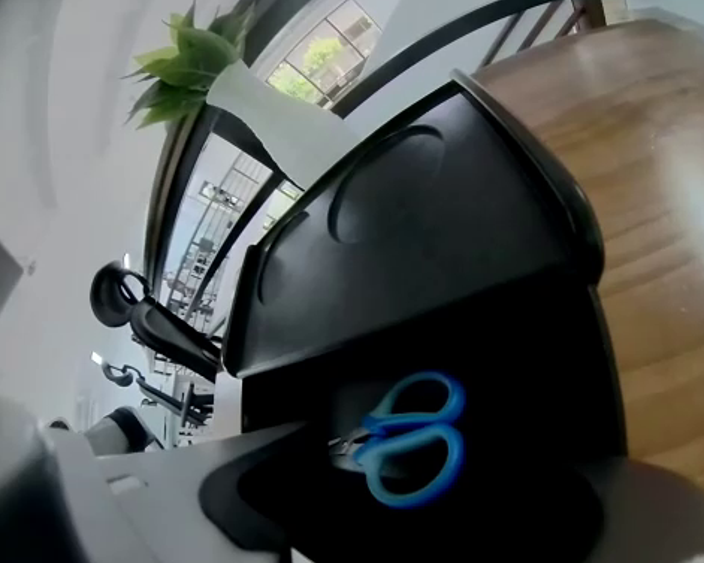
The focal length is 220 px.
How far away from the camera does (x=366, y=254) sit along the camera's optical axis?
0.362 feet

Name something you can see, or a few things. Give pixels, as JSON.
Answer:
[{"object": "black container", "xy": [422, 230]}, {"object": "blue-handled scissors", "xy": [408, 442]}, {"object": "wooden table", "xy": [698, 236]}]

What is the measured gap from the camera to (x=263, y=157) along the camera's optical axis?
42.2 centimetres

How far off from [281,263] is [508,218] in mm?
158

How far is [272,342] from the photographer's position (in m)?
0.151

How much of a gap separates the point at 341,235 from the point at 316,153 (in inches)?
7.12

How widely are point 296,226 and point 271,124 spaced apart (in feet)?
0.509

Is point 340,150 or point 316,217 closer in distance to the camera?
point 316,217

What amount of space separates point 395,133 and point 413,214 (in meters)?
0.073

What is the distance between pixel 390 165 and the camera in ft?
0.410

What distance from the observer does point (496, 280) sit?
60 millimetres

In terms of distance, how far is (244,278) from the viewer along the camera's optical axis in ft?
0.724

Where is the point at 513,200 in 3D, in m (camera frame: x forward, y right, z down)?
(0.065, 0.054, -0.030)

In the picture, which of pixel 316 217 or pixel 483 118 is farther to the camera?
pixel 316 217

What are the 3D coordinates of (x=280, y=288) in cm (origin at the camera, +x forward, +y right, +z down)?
(16.7, -5.3, 0.5)

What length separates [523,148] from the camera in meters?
0.066

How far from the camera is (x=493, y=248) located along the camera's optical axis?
65 millimetres

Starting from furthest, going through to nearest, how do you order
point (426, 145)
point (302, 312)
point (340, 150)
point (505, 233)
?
point (340, 150), point (302, 312), point (426, 145), point (505, 233)
